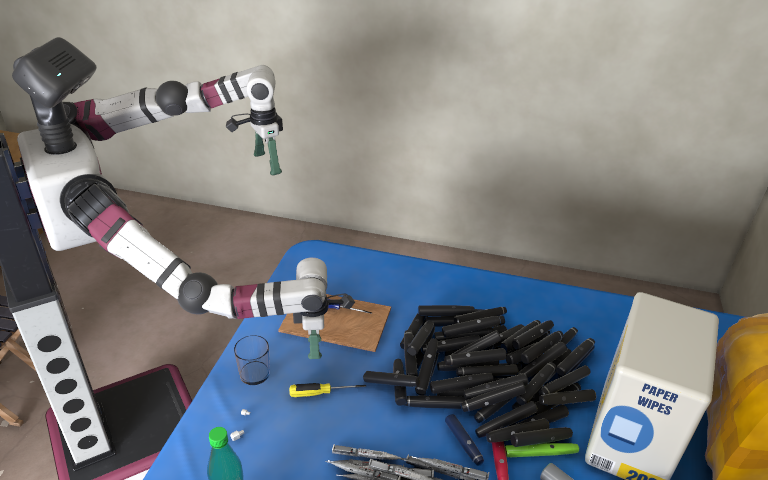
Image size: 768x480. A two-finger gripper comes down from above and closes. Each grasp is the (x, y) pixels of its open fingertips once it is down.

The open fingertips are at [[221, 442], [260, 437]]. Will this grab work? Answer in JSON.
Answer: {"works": false, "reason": "finger_hits_object"}

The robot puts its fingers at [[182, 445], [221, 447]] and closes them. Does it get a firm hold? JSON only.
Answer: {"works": false, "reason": "finger_hits_object"}

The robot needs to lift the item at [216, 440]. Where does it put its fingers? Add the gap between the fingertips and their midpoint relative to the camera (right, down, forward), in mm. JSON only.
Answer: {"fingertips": [[205, 449], [234, 441]], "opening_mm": 51, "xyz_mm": [-287, 360, 1111]}

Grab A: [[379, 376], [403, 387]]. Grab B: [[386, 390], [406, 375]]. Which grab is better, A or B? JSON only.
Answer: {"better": "B", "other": "too_narrow"}

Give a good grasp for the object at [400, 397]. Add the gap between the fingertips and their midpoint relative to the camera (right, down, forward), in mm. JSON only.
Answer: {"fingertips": [[385, 394], [386, 369]], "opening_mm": 74, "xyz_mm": [5, 331, 1482]}

